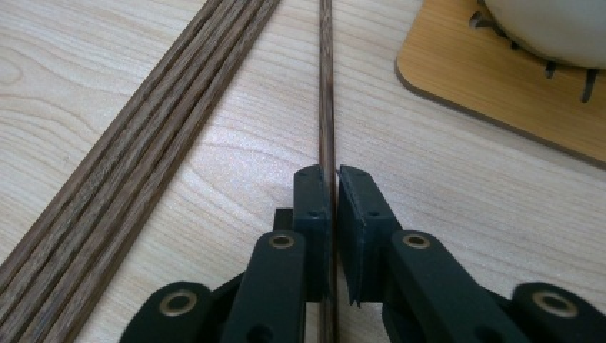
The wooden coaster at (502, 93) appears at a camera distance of 12.2 cm.
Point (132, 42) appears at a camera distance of 13.9 cm.
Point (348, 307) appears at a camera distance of 8.6 cm.
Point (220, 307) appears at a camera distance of 6.1 cm.
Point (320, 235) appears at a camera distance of 7.4 cm.
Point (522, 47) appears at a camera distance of 12.8 cm.
